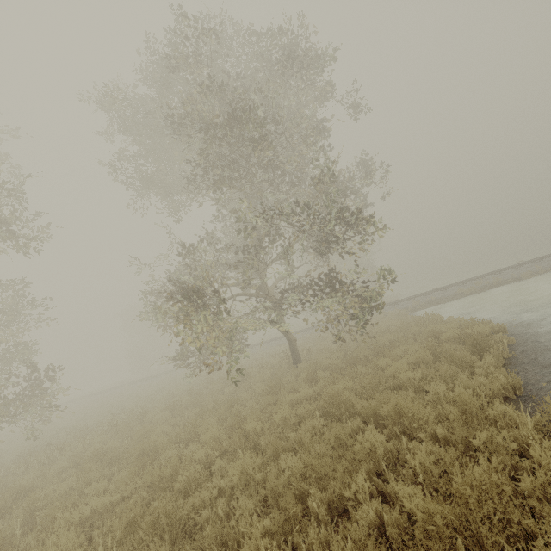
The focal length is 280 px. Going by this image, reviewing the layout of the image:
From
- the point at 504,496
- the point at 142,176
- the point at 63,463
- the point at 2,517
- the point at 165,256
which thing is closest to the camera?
the point at 504,496

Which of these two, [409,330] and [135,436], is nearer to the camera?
[135,436]

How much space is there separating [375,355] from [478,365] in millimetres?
3920

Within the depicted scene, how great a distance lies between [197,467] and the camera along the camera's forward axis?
17.4 ft

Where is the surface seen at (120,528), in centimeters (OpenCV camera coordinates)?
(-226, 368, 401)

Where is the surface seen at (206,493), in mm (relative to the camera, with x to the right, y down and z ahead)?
(-1116, 3515, 4438)

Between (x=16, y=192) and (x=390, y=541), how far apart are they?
42.4ft

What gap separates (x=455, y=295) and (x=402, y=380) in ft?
60.0

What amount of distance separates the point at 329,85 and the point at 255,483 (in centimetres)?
1170

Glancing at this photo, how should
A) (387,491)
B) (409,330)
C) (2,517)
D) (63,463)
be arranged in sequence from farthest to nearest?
(409,330)
(63,463)
(2,517)
(387,491)

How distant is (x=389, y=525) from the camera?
3.19 meters

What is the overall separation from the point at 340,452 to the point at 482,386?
3010mm

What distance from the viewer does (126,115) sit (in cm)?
1194

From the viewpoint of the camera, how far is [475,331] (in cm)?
846

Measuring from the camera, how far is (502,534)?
255 cm

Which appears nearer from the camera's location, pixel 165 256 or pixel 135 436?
pixel 135 436

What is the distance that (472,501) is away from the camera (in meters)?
2.61

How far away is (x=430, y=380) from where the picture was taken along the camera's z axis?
22.5 feet

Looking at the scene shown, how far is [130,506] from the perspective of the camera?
427 centimetres

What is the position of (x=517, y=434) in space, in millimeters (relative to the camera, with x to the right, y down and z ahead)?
(3234, 2119, 3676)

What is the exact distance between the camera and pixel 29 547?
5.00m

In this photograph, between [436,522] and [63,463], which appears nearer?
[436,522]
